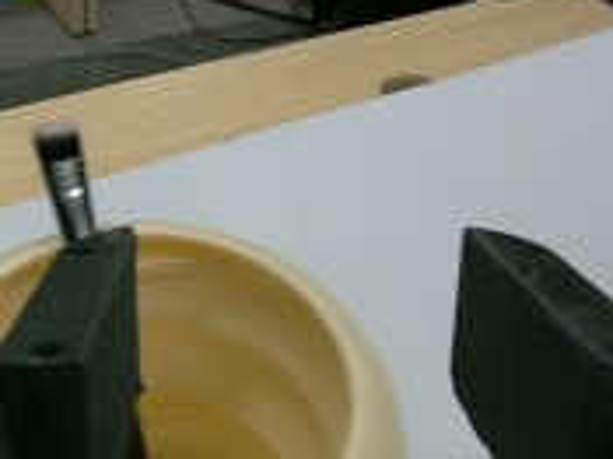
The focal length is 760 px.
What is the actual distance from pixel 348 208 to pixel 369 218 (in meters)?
0.011

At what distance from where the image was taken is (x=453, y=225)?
0.349m

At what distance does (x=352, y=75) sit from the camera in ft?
1.540

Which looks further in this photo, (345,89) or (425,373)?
(345,89)

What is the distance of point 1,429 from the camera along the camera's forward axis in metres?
0.067

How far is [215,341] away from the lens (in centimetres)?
19.3

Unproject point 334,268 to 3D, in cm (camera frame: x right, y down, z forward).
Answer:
(1.1, 1.6, 31.6)

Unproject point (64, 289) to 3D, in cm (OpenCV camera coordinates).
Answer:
(-2.8, 0.7, 8.6)

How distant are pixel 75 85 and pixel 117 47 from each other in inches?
7.30

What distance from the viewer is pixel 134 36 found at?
1.784m

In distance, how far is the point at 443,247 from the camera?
337 millimetres

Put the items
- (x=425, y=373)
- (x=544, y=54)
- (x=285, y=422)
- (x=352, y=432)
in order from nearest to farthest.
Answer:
(x=352, y=432) → (x=285, y=422) → (x=425, y=373) → (x=544, y=54)

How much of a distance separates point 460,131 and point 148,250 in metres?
0.261

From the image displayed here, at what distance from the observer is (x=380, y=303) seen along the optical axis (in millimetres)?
306

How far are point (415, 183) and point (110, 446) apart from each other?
0.299 metres

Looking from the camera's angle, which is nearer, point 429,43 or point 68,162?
point 68,162

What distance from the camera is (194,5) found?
6.158 feet

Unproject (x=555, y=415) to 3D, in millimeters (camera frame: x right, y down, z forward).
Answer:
(26, 20, 82)

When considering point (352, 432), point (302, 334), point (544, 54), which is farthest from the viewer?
point (544, 54)

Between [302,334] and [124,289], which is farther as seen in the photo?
[302,334]

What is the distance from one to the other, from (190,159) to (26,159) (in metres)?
0.091

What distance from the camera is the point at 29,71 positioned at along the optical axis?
1.627 m

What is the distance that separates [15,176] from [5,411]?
12.58 inches
